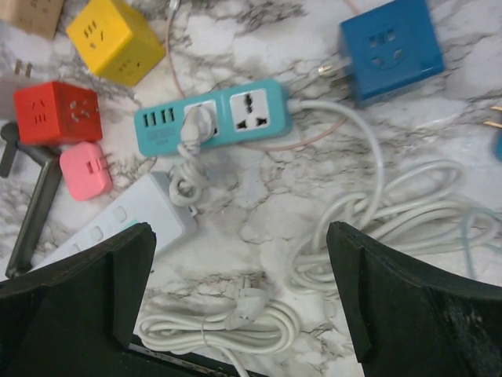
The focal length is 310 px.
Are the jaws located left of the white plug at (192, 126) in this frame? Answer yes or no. No.
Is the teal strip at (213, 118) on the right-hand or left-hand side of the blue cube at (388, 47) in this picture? Left.
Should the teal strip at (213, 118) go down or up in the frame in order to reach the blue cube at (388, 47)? Up.
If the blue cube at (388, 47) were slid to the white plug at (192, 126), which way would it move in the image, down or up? Down.
